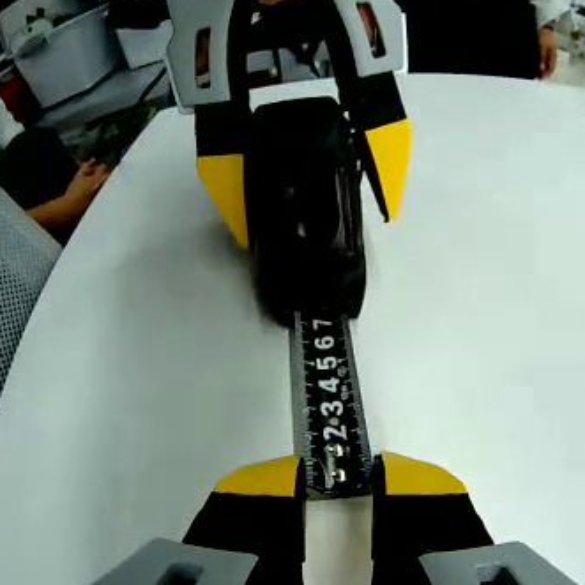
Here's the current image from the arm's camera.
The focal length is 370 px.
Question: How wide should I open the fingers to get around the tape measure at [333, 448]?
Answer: 2.4 cm

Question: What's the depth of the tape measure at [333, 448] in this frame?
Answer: 12.0 cm

